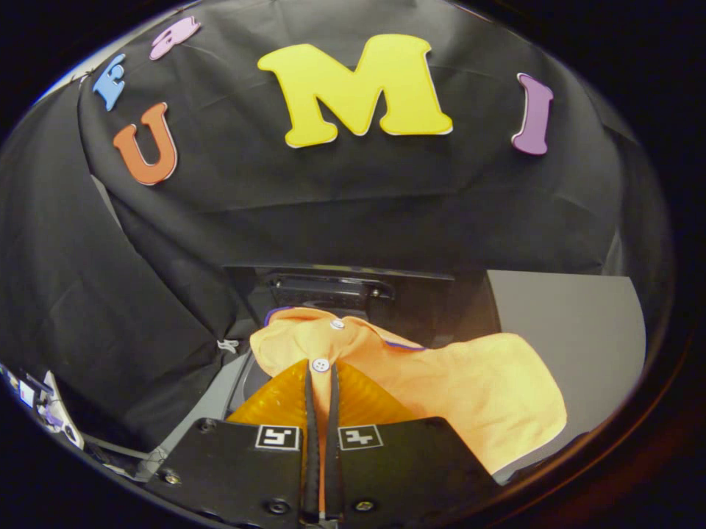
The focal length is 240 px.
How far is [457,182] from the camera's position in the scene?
19.82 inches

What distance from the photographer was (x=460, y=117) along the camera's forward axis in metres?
0.373

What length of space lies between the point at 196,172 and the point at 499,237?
2.996 feet

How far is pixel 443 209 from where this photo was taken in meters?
0.567

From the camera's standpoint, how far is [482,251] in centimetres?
66.0

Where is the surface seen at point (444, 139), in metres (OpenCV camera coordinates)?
(0.211, -0.314, 0.422)

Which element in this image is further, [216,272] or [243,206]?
[216,272]

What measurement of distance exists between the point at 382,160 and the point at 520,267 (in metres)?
0.624

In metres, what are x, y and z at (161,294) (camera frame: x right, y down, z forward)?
(-0.843, 0.152, 0.788)

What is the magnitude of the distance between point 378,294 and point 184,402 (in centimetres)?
137.4

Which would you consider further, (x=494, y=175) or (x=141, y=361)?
(x=141, y=361)

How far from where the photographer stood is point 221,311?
42.57 inches

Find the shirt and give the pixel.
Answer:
(436, 375)

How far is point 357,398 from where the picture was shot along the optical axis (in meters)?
0.088

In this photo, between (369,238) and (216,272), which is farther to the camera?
(216,272)

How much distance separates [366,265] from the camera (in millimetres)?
754

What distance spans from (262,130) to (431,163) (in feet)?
1.293

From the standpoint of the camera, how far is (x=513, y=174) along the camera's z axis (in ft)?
1.489
